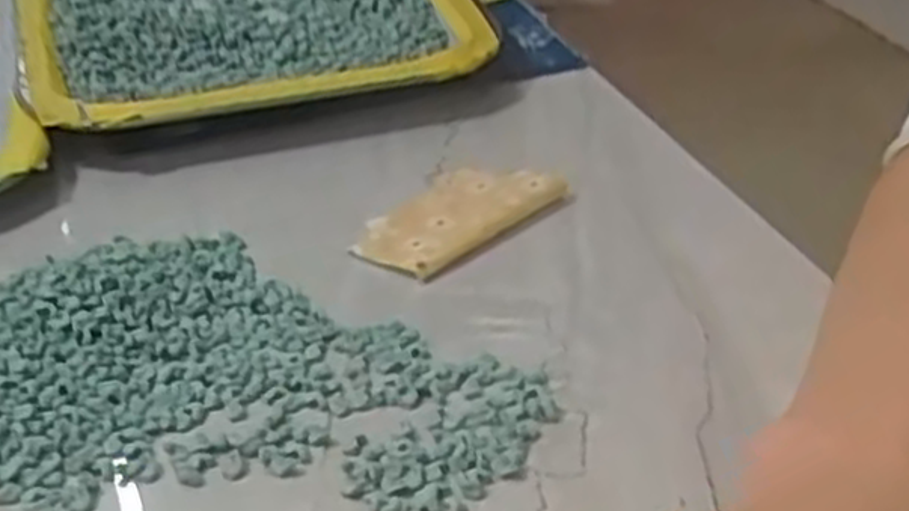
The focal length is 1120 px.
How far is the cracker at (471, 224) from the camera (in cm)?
39.2
